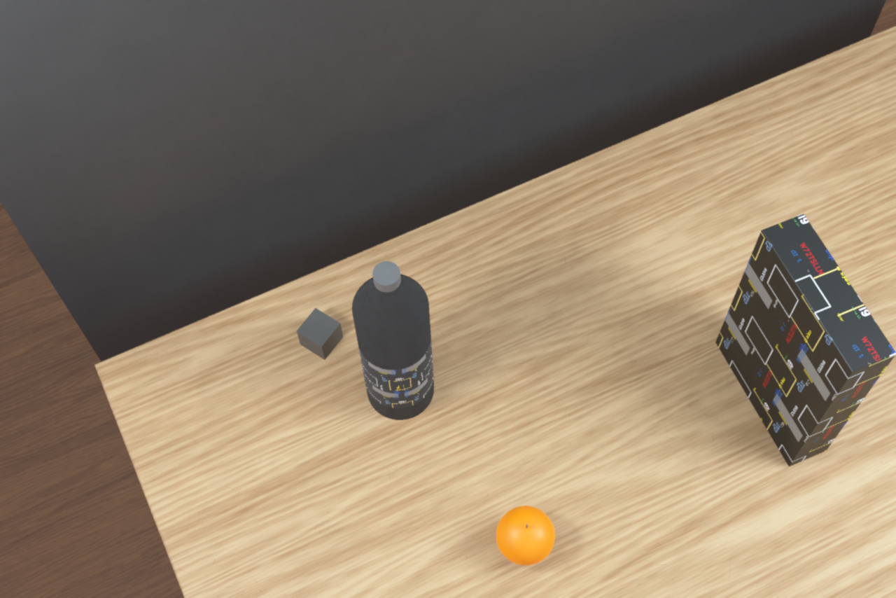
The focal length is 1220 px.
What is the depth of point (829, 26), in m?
2.027
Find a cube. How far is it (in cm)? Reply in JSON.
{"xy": [320, 333], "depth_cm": 158.7}
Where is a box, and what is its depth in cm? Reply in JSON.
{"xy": [801, 340], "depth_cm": 136.9}
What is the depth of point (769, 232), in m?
1.361
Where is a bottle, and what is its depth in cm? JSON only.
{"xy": [395, 342], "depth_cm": 137.2}
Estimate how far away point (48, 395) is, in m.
2.502
